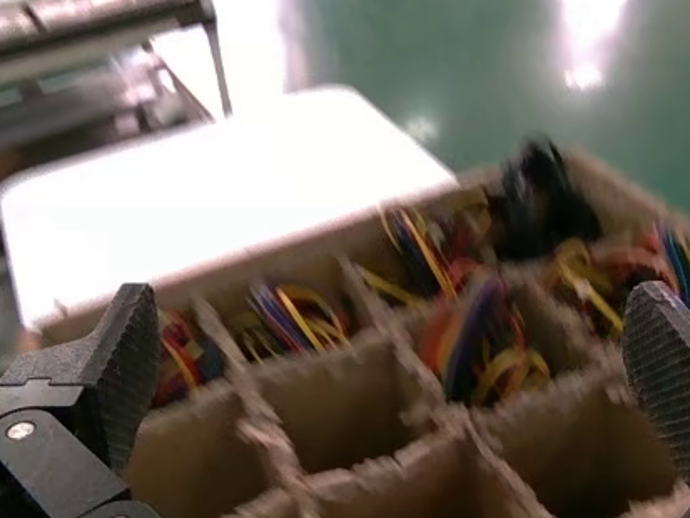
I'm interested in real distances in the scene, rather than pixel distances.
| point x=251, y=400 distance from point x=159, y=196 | 615 mm |
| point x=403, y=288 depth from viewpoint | 472 mm |
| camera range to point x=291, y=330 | 432 mm |
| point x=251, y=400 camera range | 396 mm |
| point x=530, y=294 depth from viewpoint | 451 mm |
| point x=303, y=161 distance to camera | 996 mm |
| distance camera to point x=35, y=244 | 901 mm |
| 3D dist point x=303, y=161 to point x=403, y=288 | 554 mm |
